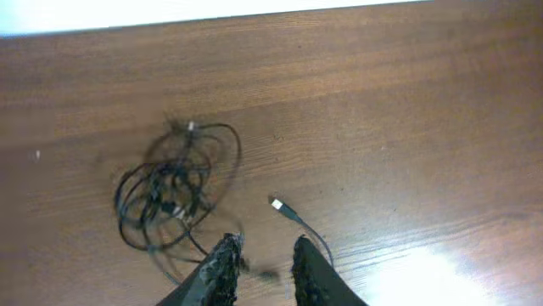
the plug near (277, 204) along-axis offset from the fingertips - 26.0 centimetres
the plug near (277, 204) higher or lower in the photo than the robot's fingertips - higher
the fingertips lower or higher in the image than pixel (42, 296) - higher
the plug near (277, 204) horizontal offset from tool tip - right by 0.8 centimetres
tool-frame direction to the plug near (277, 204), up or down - down
